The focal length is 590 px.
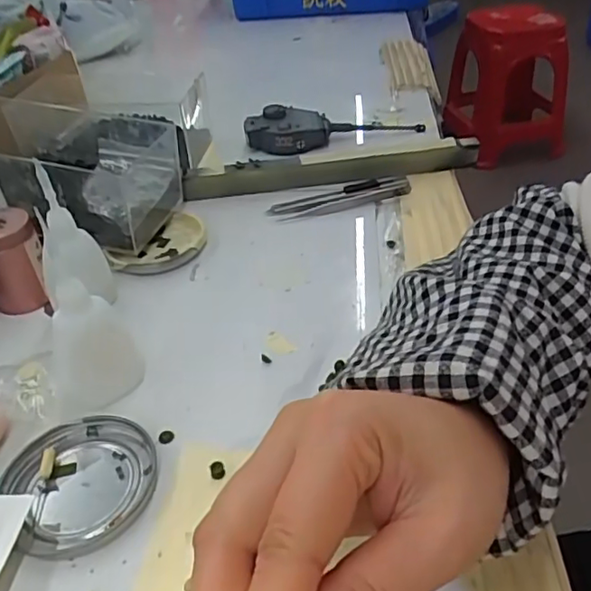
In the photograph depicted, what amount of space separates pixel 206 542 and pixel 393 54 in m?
0.81

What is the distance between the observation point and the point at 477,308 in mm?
237

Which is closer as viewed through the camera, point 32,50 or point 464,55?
point 32,50

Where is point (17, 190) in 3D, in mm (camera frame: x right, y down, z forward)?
(-213, -81, 465)

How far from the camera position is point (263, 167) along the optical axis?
53.7 cm

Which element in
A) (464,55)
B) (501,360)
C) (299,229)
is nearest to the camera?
(501,360)

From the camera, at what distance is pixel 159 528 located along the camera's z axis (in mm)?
299

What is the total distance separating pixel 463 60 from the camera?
2.17 metres

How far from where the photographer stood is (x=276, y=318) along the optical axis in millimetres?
413

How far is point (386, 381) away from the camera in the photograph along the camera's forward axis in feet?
0.71

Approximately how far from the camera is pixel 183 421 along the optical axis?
0.35m

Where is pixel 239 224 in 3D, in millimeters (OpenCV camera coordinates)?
(-48, -61, 509)

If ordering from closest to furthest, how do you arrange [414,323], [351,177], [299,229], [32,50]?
[414,323]
[299,229]
[351,177]
[32,50]

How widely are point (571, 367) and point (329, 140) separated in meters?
0.43

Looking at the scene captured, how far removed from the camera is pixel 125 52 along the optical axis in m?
0.96

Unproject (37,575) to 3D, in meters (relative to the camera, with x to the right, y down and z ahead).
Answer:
(-0.120, 0.130, 0.286)

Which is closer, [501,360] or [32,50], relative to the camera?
[501,360]

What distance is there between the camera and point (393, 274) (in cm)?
44.4

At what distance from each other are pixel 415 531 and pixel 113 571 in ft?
0.58

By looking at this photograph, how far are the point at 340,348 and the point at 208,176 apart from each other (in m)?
0.23

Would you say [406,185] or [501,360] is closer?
[501,360]

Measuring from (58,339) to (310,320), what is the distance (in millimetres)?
160
